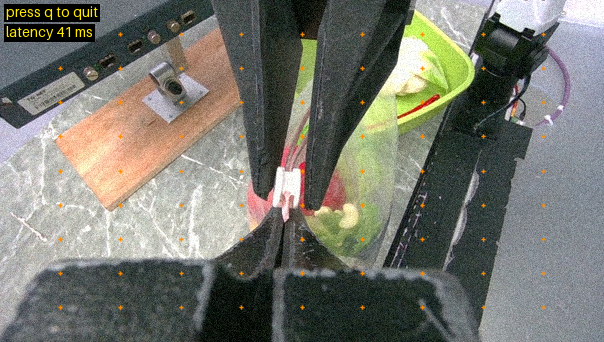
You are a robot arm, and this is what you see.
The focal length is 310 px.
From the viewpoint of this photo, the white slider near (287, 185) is 11.9cm away.
